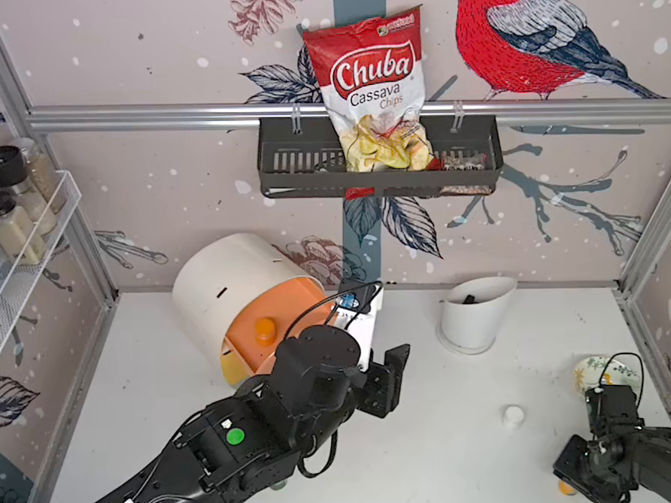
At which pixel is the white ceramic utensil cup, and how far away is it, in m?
(470, 313), 1.062 m
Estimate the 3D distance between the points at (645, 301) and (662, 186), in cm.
28.0
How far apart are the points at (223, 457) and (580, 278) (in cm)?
106.0
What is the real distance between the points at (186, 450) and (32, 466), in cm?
69.5
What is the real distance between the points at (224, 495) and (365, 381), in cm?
19.5
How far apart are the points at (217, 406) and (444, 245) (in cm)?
83.4
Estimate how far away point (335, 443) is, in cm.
58.4
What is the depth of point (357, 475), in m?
0.93
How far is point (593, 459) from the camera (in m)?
0.76
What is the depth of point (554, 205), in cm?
115.0
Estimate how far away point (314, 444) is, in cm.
50.6
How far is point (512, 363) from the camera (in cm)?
110.4
